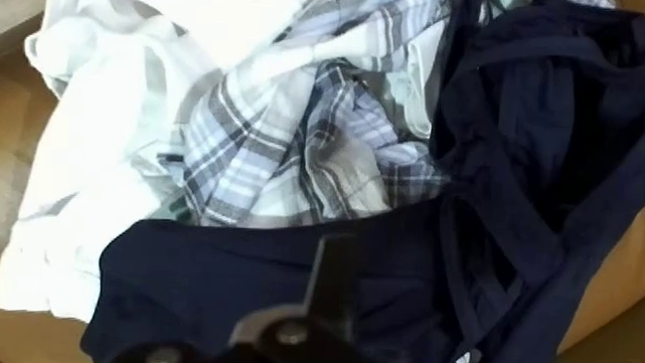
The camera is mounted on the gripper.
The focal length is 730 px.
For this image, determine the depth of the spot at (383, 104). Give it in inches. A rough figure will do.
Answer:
Approx. 18 in
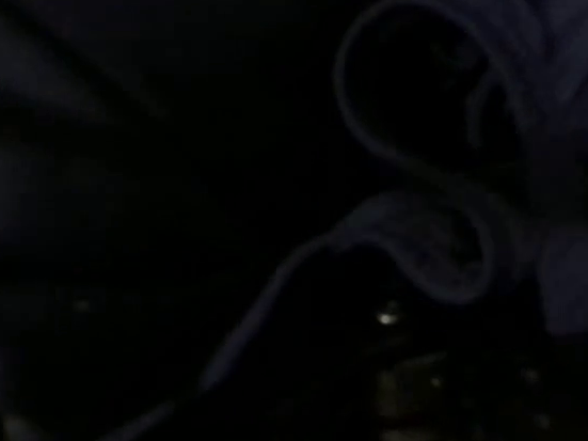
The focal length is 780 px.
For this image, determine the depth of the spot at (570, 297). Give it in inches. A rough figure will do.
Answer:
Approx. 4 in
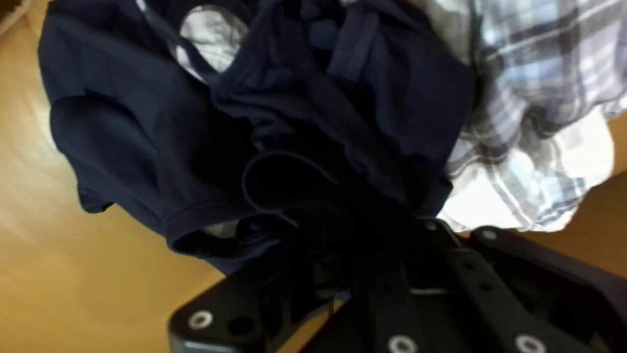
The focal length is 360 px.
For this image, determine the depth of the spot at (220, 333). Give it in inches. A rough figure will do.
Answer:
Approx. 3 in
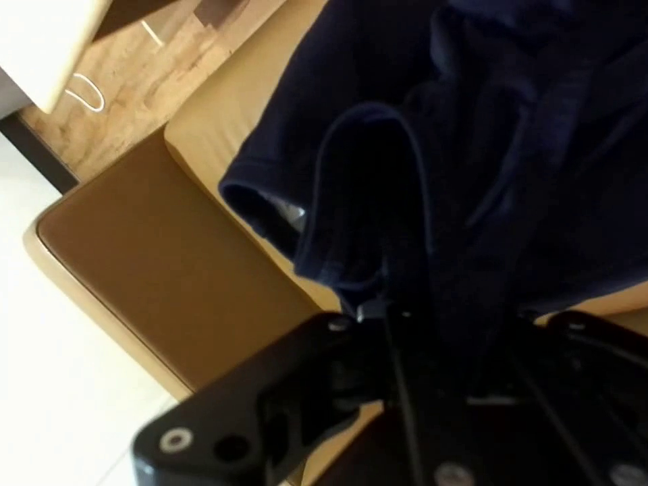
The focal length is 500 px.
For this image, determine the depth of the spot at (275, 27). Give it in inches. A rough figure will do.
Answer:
Approx. 21 in
